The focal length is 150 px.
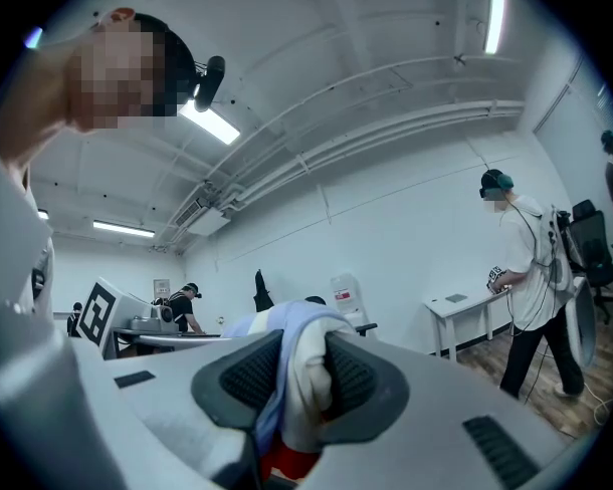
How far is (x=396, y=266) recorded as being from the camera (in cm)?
157.9

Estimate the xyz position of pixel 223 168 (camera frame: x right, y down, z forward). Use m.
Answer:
(-1.377, -1.299, 2.215)

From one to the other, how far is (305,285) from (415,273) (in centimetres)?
135.7

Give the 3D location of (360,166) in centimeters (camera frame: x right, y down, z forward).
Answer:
(75.1, -111.0, 194.5)

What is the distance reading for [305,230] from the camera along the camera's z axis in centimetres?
213.2

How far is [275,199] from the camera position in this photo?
246.3 cm

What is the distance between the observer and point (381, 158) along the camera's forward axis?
1.835 m

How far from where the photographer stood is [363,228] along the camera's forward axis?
1.807 m

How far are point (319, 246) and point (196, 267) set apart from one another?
10.450 ft

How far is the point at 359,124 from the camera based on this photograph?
1872 mm

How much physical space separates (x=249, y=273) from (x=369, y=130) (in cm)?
262.3

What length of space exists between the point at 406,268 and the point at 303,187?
179.9 centimetres

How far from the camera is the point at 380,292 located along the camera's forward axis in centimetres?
160.5

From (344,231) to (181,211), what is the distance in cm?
297.8

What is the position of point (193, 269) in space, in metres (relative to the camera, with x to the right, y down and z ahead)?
(-2.878, 0.602, 3.302)

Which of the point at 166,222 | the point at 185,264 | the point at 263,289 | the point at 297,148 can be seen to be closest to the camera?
the point at 263,289

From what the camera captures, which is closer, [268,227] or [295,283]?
[295,283]

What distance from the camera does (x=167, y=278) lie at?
119.99 inches

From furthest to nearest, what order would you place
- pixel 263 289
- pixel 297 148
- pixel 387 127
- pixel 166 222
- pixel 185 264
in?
pixel 185 264 > pixel 166 222 > pixel 297 148 > pixel 263 289 > pixel 387 127

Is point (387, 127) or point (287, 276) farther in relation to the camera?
point (287, 276)

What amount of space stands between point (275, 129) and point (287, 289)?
234.4cm

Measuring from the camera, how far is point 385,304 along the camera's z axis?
1558 millimetres

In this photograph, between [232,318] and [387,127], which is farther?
[232,318]
